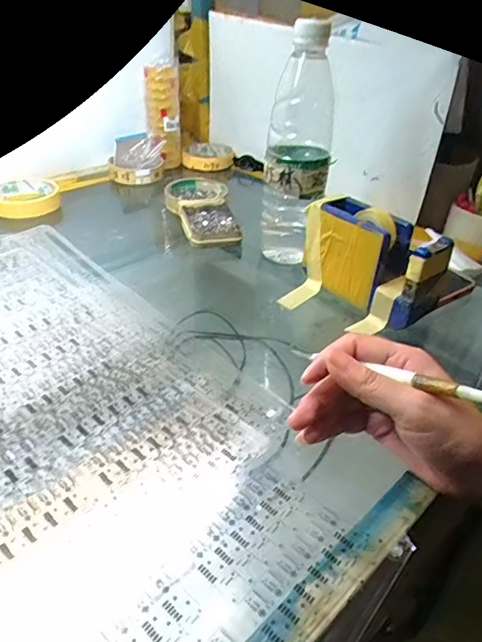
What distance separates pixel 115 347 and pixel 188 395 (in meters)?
0.09

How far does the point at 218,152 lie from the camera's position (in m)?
0.86

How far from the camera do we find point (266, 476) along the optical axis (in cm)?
30.5

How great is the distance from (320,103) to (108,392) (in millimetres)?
347

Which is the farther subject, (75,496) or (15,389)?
(15,389)

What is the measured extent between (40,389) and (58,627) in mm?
173

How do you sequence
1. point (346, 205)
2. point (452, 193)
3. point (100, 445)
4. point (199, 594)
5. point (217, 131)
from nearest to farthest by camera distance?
1. point (199, 594)
2. point (100, 445)
3. point (346, 205)
4. point (452, 193)
5. point (217, 131)

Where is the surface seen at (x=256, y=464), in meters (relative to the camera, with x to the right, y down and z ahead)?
(0.010, 0.092, 0.312)

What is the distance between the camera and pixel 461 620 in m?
0.87

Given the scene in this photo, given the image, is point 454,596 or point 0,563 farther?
point 454,596

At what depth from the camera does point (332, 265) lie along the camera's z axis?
0.48m

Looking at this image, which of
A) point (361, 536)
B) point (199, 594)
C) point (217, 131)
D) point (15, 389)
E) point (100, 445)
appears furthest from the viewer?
point (217, 131)

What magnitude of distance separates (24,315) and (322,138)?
0.34m

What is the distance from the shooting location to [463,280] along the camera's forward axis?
1.674 ft

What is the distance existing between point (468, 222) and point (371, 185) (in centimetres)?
13.6

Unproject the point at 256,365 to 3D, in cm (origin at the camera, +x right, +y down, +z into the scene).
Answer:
(2.1, 6.0, 66.2)

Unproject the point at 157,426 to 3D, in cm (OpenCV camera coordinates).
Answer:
(-5.8, 7.3, 33.7)

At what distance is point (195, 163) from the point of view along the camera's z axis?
0.80 metres

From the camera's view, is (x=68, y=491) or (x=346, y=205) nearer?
(x=68, y=491)

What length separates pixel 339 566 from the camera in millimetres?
262

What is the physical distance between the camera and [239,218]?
83.9 cm

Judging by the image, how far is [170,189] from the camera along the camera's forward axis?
2.262ft

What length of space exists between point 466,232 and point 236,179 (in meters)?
0.37
